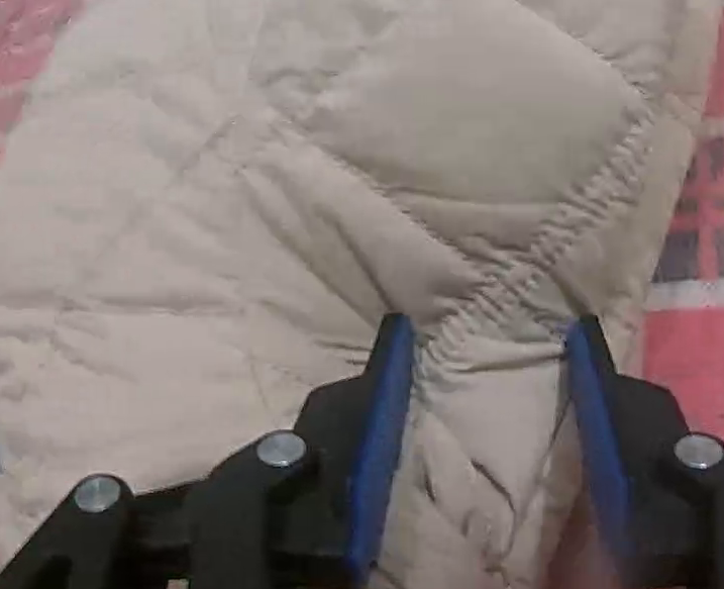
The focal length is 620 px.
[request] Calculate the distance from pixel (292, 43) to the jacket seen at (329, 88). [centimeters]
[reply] approx. 2.3 cm
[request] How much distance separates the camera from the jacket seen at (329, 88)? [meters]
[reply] approx. 0.141 m
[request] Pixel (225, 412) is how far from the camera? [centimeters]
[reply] approx. 12.9 cm
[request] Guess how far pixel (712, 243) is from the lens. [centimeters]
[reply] approx. 12.4 cm
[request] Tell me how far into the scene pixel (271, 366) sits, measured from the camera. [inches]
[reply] approx. 5.2 in
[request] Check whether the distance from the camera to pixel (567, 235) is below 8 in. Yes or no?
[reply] yes
